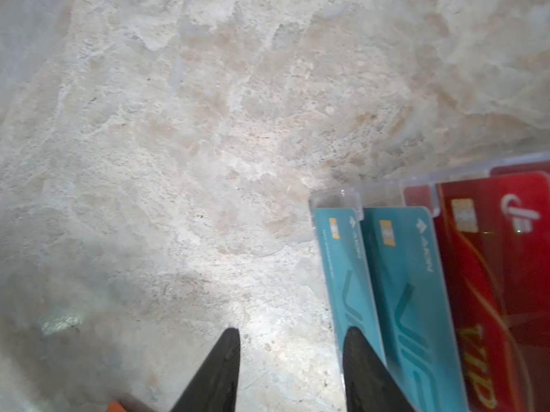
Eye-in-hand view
Aligning the claw with the red cards at (505, 283) in the gripper's own frame takes 3 inches to the right and 1 inch up.
The straight-line distance between the gripper tips and the teal cards at (406, 296) is 2 inches.
